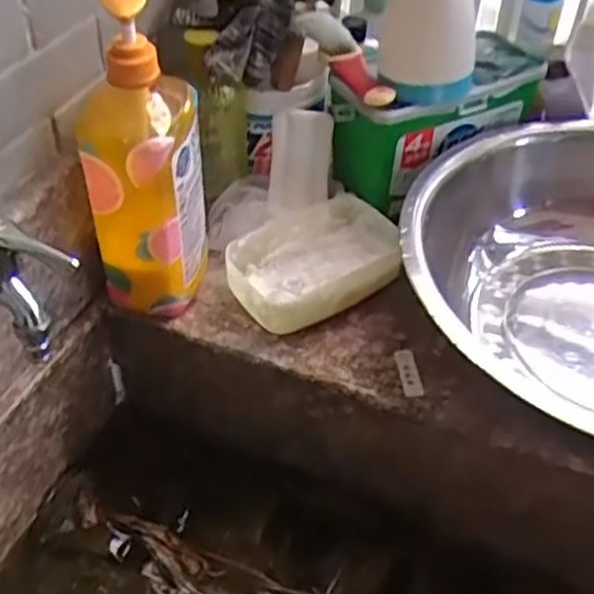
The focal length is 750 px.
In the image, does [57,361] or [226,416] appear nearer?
[57,361]

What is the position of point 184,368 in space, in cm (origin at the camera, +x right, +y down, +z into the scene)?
(-10.2, 6.5, 68.0)

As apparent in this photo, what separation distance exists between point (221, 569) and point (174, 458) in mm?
161

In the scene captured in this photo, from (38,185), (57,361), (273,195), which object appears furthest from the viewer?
(273,195)

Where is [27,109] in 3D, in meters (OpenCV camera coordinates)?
(-0.189, -0.131, 0.522)

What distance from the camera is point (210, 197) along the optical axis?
67.8 centimetres

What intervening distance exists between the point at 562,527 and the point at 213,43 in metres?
0.476

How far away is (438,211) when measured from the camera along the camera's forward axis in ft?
2.005

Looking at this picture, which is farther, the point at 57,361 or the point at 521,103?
the point at 521,103

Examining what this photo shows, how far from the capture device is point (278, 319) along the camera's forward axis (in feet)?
1.944

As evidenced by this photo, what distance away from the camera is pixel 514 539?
2.115 feet

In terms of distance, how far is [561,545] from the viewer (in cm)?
62.1

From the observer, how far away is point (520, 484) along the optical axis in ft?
1.918

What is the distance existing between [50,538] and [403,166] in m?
0.450

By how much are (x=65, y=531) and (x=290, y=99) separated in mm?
426

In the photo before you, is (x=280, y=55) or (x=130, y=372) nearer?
(x=280, y=55)

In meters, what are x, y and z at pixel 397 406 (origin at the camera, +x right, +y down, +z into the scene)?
(0.076, 0.083, 0.570)

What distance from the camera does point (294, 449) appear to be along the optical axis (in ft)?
2.259

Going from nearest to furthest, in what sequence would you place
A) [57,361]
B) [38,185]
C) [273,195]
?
[38,185], [57,361], [273,195]

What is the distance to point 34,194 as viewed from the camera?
53.7 cm

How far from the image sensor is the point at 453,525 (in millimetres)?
670

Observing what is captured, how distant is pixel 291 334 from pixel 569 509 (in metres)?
0.254

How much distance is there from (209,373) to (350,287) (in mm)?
156
